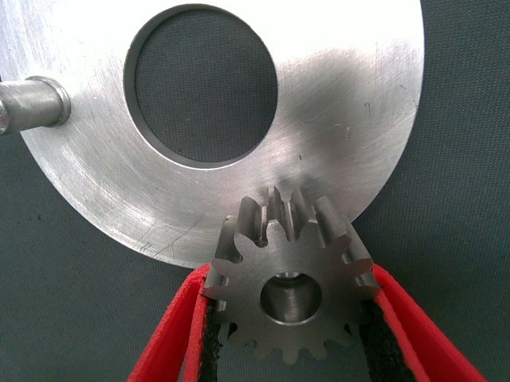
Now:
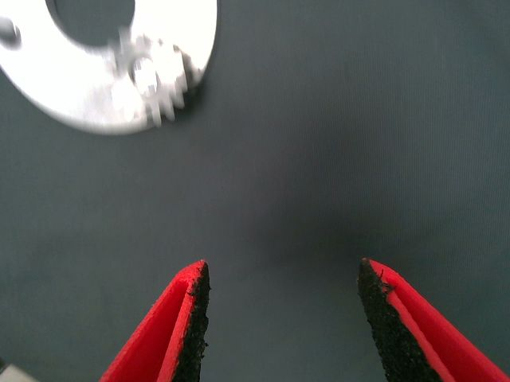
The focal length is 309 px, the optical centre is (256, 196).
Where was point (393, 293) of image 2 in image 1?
on the gripper
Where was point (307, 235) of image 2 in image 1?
out of view
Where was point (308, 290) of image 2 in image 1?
out of view
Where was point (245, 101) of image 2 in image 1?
[418, 241]
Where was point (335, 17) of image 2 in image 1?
out of view
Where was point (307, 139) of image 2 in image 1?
[489, 301]
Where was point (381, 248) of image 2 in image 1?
out of view
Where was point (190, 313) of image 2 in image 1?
on the gripper
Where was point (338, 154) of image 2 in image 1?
out of view
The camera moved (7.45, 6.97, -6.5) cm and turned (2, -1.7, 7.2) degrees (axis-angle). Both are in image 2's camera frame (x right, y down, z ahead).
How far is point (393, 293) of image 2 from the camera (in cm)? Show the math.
In image 1: it moves with the camera, so can't triangulate
Estimated depth ≈ 7.7 cm
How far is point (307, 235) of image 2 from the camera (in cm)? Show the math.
In image 1: out of view, so can't triangulate
Estimated depth ≈ 20.8 cm
